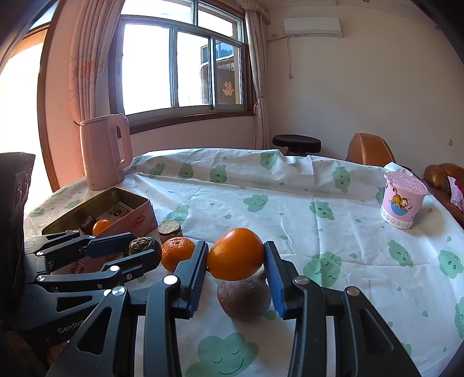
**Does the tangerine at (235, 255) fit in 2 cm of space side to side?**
nope

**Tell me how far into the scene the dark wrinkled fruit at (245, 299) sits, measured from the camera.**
Around 12.2 cm.

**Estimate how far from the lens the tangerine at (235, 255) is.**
Roughly 10.3 cm.

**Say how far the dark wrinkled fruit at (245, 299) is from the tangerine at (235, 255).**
I'd say 4.8 cm.

